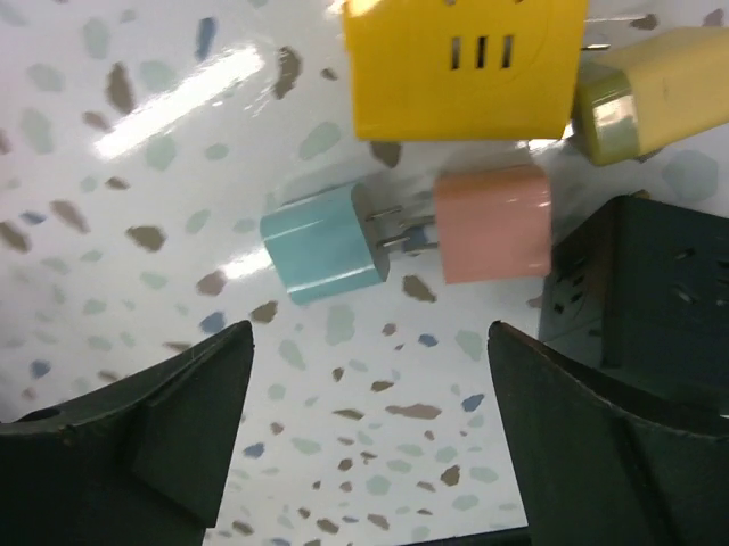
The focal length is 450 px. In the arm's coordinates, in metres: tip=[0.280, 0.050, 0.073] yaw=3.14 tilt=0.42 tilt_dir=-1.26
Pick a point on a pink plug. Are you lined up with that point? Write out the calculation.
Pink plug: pixel (492, 222)
Spot straight below the gripper: (385, 271)
Offset right in the image ~ 0.041 m
Offset up in the image ~ 0.027 m
Image right, in the arm's axes = (cos(yaw), sin(yaw)) = (cos(3.14), sin(3.14)) = (-1.000, 0.002)
Image up, in the arm's axes = (-sin(yaw), cos(yaw)) = (-0.002, -1.000)
Move = offset right * image right + offset up * image up = 0.041 * (-1.000, 0.002) + 0.027 * (-0.002, -1.000) = (-0.041, -0.027) m
New position = tip + move = (0.280, 0.050) + (-0.041, -0.027) = (0.239, 0.023) m
Length of the move = sqrt((-0.041)**2 + (-0.027)**2) = 0.049 m
Lined up (within 0.02 m)? 0.049 >= 0.02, so no
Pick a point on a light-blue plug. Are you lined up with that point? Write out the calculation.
Light-blue plug: pixel (322, 242)
Spot straight below the gripper: (385, 271)
Offset right in the image ~ -0.024 m
Offset up in the image ~ 0.016 m
Image right, in the arm's axes = (cos(yaw), sin(yaw)) = (cos(3.14), sin(3.14)) = (-1.000, 0.002)
Image up, in the arm's axes = (-sin(yaw), cos(yaw)) = (-0.002, -1.000)
Move = offset right * image right + offset up * image up = -0.024 * (-1.000, 0.002) + 0.016 * (-0.002, -1.000) = (0.024, -0.016) m
New position = tip + move = (0.280, 0.050) + (0.024, -0.016) = (0.304, 0.034) m
Length of the move = sqrt(0.024**2 + (-0.016)**2) = 0.029 m
Lined up (within 0.02 m)? 0.029 >= 0.02, so no
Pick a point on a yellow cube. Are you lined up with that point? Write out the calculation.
Yellow cube: pixel (465, 63)
Spot straight below the gripper: (385, 271)
Offset right in the image ~ 0.025 m
Offset up in the image ~ 0.082 m
Image right, in the arm's axes = (cos(yaw), sin(yaw)) = (cos(3.14), sin(3.14)) = (-1.000, 0.002)
Image up, in the arm's axes = (-sin(yaw), cos(yaw)) = (-0.002, -1.000)
Move = offset right * image right + offset up * image up = 0.025 * (-1.000, 0.002) + 0.082 * (-0.002, -1.000) = (-0.025, -0.082) m
New position = tip + move = (0.280, 0.050) + (-0.025, -0.082) = (0.255, -0.032) m
Length of the move = sqrt((-0.025)**2 + (-0.082)**2) = 0.086 m
Lined up (within 0.02 m)? 0.086 >= 0.02, so no
